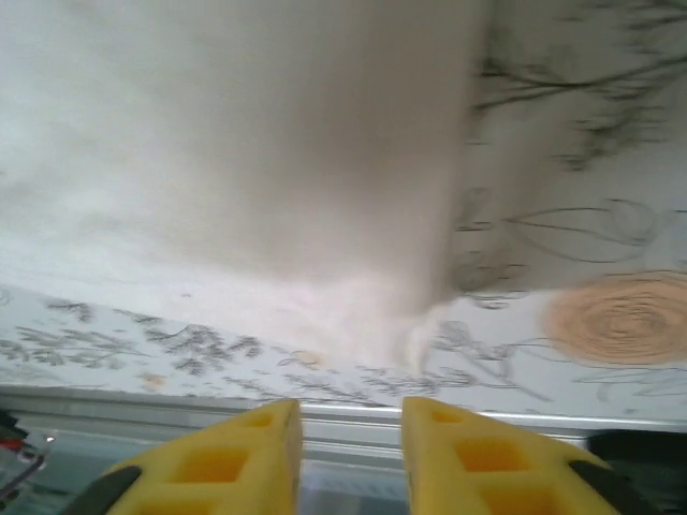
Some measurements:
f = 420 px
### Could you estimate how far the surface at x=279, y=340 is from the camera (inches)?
The camera is 5.5in from the surface at x=279, y=340.

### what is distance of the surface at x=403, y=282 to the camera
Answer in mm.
About 104mm.

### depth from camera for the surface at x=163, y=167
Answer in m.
Estimated at 0.093m.

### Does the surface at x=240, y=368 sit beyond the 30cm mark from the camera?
No.

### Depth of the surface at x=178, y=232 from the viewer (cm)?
Around 10.9cm.

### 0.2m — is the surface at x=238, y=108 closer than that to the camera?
Yes.

